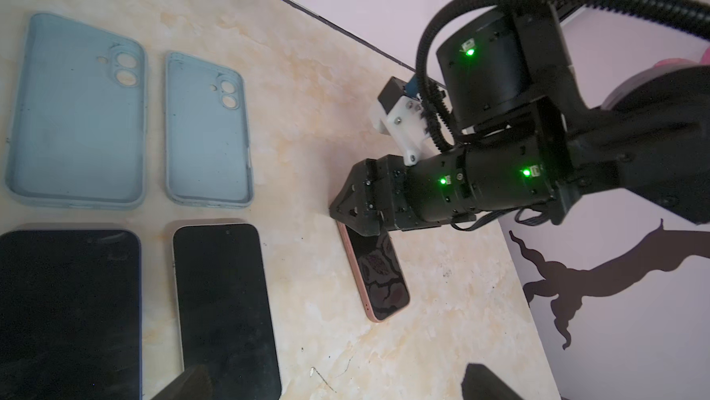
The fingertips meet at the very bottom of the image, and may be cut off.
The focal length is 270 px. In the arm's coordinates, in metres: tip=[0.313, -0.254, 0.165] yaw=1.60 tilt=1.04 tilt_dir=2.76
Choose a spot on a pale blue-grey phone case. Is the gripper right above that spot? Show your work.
Pale blue-grey phone case: pixel (76, 135)
Going straight down, the gripper lands at: (224, 374)
Offset right in the image ~ -0.132 m
Offset up in the image ~ 0.151 m
Image right, in the arm's axes = (cos(yaw), sin(yaw)) = (cos(1.60), sin(1.60)) = (-0.029, 1.000)
Image up, in the arm's axes = (-sin(yaw), cos(yaw)) = (-1.000, -0.029)
Move = offset right * image right + offset up * image up = -0.132 * (-0.029, 1.000) + 0.151 * (-1.000, -0.029) = (-0.147, -0.136) m
New position = tip + move = (0.313, -0.254) + (-0.147, -0.136) = (0.166, -0.390) m
Distance to move = sqrt((-0.147)**2 + (-0.136)**2) = 0.200 m
Lined up (within 0.02 m)? 0.200 >= 0.02, so no
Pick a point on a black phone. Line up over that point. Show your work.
Black phone: pixel (225, 321)
Going straight down, the gripper lands at: (224, 374)
Offset right in the image ~ -0.005 m
Offset up in the image ~ 0.035 m
Image right, in the arm's axes = (cos(yaw), sin(yaw)) = (cos(1.60), sin(1.60)) = (-0.029, 1.000)
Image up, in the arm's axes = (-sin(yaw), cos(yaw)) = (-1.000, -0.029)
Move = offset right * image right + offset up * image up = -0.005 * (-0.029, 1.000) + 0.035 * (-1.000, -0.029) = (-0.035, -0.006) m
New position = tip + move = (0.313, -0.254) + (-0.035, -0.006) = (0.278, -0.260) m
Distance to move = sqrt((-0.035)**2 + (-0.006)**2) = 0.036 m
Lined up before moving (within 0.02 m)? 0.036 >= 0.02, so no
